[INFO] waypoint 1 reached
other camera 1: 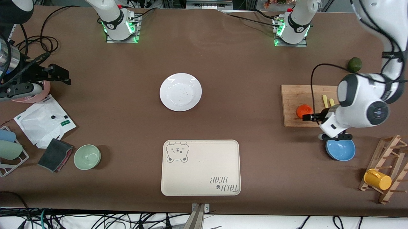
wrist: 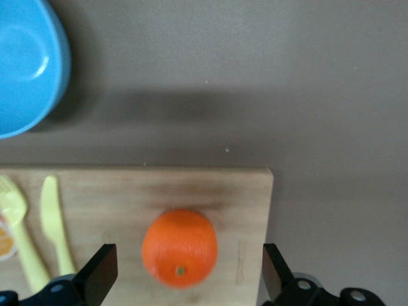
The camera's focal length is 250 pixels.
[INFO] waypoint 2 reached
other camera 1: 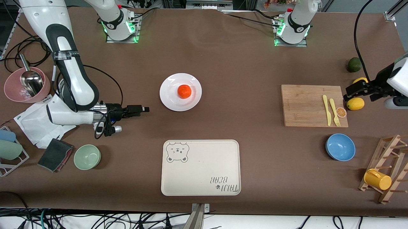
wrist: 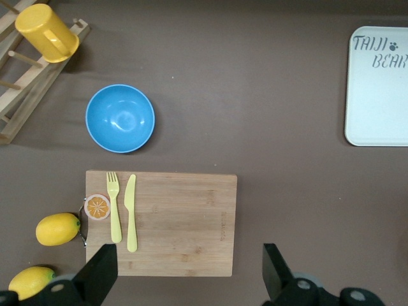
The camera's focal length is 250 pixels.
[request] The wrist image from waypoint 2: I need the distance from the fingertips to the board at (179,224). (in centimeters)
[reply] 39.7
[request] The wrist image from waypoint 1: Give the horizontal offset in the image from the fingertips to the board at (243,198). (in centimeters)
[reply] 5.0 to the right
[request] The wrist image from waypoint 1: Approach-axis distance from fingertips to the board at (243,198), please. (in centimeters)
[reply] 10.0
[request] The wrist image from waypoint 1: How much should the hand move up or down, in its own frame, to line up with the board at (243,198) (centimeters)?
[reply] 0.8 up
